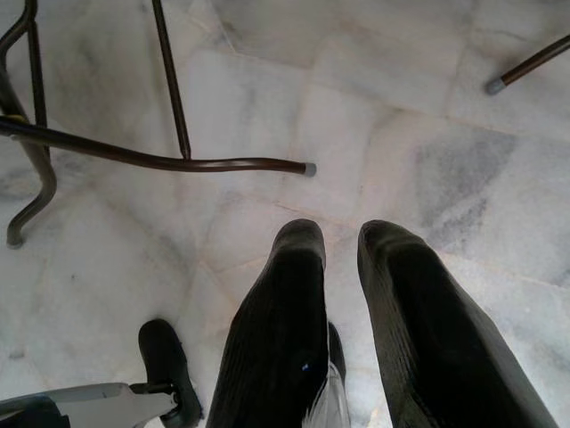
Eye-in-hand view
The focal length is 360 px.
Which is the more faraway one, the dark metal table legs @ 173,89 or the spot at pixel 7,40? spot at pixel 7,40
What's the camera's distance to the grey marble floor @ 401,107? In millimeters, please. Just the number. 725
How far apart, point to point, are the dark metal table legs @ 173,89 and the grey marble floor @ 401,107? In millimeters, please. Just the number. 444
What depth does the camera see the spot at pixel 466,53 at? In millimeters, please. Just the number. 736
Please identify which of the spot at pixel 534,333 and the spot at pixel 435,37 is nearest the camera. spot at pixel 534,333
